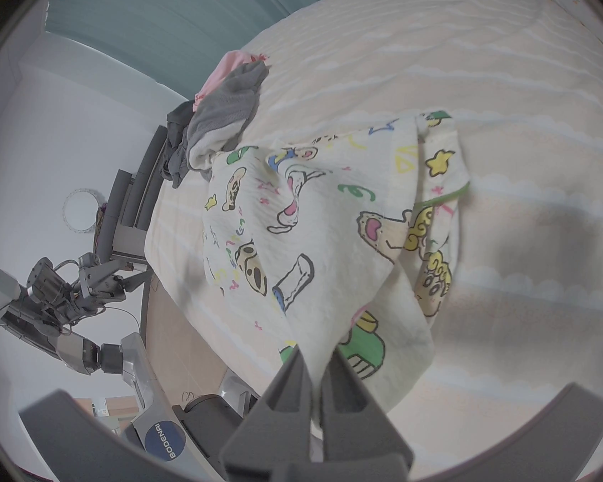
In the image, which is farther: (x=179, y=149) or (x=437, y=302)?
(x=179, y=149)

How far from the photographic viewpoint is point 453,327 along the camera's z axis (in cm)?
10.0

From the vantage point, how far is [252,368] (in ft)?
0.662

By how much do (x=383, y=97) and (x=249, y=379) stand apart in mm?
392

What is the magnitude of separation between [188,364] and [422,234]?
167.8 centimetres

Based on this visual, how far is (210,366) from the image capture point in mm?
969

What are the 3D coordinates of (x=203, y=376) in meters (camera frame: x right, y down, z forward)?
(-0.674, 0.905, 0.987)

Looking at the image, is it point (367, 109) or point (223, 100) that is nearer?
point (367, 109)

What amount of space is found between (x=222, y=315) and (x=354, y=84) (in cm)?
38.2

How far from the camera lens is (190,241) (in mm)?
378

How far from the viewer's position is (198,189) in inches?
16.78

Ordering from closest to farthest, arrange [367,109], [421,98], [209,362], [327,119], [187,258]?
[421,98]
[367,109]
[327,119]
[187,258]
[209,362]

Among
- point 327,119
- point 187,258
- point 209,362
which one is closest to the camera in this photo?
point 327,119

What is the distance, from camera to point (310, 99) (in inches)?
9.83

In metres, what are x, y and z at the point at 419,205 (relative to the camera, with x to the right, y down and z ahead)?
(0.075, -0.023, 0.104)

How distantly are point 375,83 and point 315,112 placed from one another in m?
0.092

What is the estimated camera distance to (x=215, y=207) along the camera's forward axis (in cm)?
19.1

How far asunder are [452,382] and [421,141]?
0.177 metres

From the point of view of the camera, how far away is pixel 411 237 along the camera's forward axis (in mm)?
107

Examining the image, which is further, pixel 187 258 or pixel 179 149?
pixel 179 149

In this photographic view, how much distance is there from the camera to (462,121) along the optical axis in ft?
0.386

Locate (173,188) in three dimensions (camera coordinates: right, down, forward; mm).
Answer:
(-485, -198, 606)

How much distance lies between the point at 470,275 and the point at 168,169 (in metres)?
0.806
